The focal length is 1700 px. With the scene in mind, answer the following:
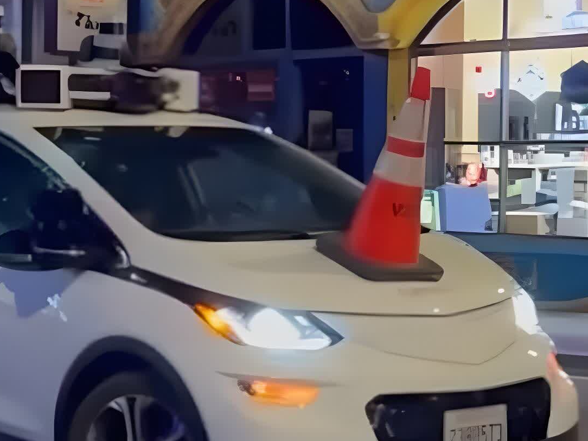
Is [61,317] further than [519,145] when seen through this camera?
No

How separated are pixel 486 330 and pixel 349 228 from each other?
72cm

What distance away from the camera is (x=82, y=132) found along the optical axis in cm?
774

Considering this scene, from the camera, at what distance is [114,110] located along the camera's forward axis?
8.15 m

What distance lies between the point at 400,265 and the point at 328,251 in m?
0.30

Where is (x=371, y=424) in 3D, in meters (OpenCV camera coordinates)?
(0.29, 0.78, 6.48)

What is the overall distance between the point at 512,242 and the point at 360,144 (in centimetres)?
251

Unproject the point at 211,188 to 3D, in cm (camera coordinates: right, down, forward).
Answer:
(-38, -15, 785)

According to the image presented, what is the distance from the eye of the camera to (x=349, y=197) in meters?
8.13

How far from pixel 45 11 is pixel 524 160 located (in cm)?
788

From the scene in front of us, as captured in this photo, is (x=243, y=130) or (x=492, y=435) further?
(x=243, y=130)

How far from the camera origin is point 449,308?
685 cm

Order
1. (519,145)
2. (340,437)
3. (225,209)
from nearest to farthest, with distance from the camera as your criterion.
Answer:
1. (340,437)
2. (225,209)
3. (519,145)

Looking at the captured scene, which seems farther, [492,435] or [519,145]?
[519,145]

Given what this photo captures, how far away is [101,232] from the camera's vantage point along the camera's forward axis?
276 inches

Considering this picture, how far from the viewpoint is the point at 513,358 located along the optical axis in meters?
6.93

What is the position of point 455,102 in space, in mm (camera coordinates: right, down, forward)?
(1892, -1377, 20092)

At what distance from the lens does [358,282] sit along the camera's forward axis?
22.3 feet

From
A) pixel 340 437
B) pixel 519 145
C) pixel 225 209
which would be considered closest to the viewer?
pixel 340 437

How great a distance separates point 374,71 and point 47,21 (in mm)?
5539

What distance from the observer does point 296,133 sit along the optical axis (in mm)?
21912

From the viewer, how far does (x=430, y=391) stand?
658 centimetres

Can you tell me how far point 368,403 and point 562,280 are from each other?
42.6 feet
